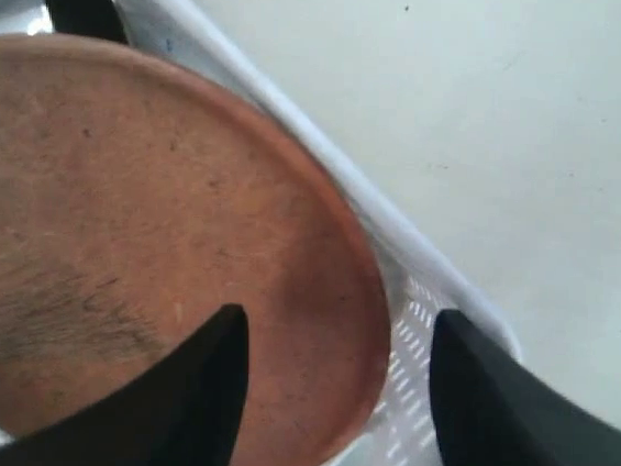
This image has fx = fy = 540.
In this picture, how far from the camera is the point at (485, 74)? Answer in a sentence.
Seen from the camera, the point at (485, 74) lies at a depth of 18.7 centimetres.
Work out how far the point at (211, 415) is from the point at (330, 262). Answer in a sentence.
The point at (211, 415) and the point at (330, 262) sit about 5.2 centimetres from each other.
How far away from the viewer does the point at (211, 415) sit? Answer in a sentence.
The picture puts the point at (211, 415) at a depth of 9.3 centimetres.
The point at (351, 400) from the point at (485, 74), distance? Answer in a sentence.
Taking depth into account, the point at (351, 400) and the point at (485, 74) are 11.9 centimetres apart.
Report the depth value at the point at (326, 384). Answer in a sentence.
The range from the camera to the point at (326, 384) is 15.2 centimetres.
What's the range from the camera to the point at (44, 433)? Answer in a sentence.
The estimated depth of the point at (44, 433) from the camera is 6.9 centimetres.
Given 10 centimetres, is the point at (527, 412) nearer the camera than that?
yes
